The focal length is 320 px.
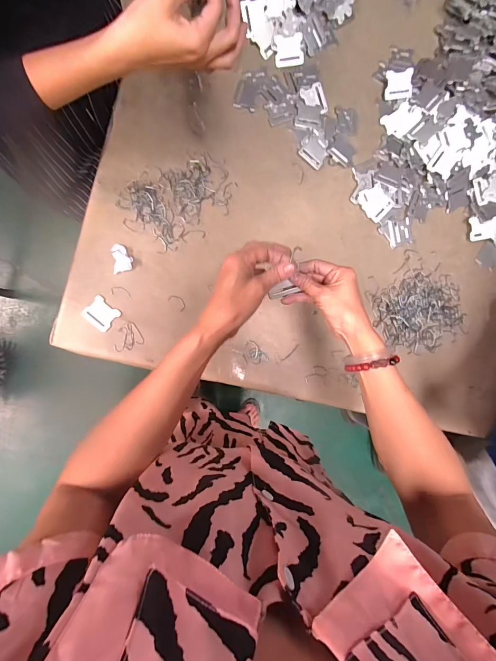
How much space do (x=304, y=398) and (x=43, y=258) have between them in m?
1.206

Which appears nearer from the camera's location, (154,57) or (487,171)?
(154,57)

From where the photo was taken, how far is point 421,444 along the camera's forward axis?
1.158 ft

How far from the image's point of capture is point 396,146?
61.0 centimetres

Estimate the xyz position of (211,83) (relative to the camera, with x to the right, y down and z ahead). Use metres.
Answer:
(-0.066, -0.446, 0.581)

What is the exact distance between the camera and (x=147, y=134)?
57.2cm

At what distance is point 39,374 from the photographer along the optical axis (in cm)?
132.0

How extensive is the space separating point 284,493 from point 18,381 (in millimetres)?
1344

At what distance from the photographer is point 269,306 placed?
584mm

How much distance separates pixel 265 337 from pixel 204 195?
0.277 m

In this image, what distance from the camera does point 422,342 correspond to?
61.7cm

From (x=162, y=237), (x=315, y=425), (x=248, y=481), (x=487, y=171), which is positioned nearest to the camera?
(x=248, y=481)

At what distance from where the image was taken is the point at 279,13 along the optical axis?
1.907ft

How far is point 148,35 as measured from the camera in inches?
12.19

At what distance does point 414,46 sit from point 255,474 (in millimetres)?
837

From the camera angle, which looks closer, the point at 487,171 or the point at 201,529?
the point at 201,529

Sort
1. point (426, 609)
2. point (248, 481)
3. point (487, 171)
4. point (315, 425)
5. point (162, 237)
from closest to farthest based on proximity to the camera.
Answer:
point (426, 609) < point (248, 481) < point (162, 237) < point (487, 171) < point (315, 425)

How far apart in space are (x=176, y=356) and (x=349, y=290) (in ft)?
0.738

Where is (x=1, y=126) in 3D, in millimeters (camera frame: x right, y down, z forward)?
(-299, -248, 391)

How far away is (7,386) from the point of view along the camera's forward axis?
4.123ft

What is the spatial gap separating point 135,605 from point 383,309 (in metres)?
0.574

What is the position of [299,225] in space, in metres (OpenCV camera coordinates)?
(0.095, -0.197, 0.600)

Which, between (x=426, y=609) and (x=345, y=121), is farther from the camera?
(x=345, y=121)
